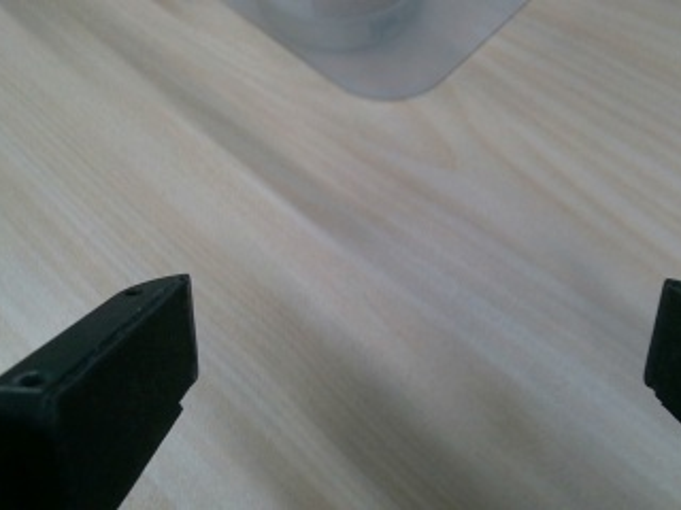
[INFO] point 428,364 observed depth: 0.134 meters
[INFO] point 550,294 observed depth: 0.140 meters
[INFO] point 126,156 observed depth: 0.166 meters
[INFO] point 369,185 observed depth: 0.157 meters
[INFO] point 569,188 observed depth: 0.153 meters
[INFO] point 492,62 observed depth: 0.174 meters
